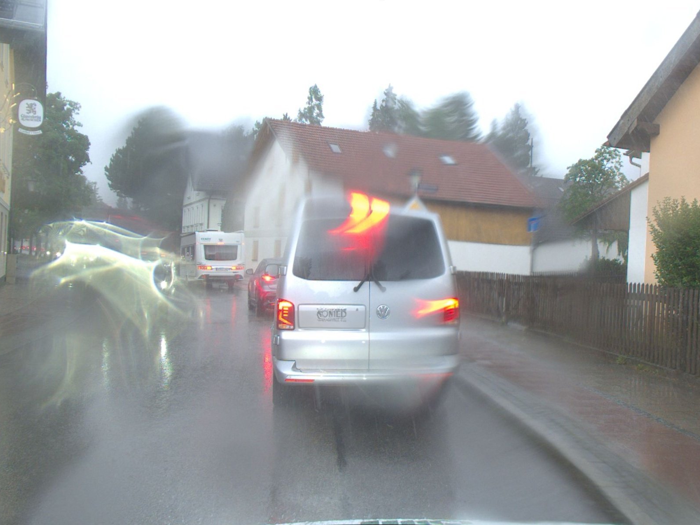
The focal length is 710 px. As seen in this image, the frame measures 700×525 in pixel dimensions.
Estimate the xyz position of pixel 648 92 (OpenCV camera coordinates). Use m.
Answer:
(5.80, -3.16, 13.49)

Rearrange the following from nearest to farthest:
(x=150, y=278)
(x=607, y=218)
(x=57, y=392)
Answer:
(x=57, y=392) → (x=150, y=278) → (x=607, y=218)

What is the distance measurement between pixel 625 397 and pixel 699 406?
2.34ft

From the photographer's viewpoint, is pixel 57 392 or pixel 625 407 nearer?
pixel 625 407

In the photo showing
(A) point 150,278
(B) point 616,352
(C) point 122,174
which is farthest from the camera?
(C) point 122,174

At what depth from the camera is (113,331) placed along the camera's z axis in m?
18.7

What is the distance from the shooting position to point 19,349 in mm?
12455

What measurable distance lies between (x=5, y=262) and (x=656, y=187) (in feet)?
83.1

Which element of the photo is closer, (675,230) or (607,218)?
(675,230)

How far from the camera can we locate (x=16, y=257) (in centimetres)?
2935

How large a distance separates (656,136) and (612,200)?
46.9 feet

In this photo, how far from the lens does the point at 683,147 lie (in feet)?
44.4

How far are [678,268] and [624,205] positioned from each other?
1979cm

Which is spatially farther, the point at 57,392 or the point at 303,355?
the point at 57,392

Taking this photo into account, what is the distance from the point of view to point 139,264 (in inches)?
745

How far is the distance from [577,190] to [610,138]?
20325 mm

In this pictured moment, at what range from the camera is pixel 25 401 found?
7.84 m

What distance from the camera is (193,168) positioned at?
64.0m

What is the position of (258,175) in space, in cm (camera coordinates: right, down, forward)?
(-604, -548, 4687)

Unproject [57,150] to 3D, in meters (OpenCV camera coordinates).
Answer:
(-14.06, -5.13, 34.62)

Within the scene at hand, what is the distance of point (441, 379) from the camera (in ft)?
21.8

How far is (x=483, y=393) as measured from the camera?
6580 mm

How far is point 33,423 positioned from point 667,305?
751 centimetres
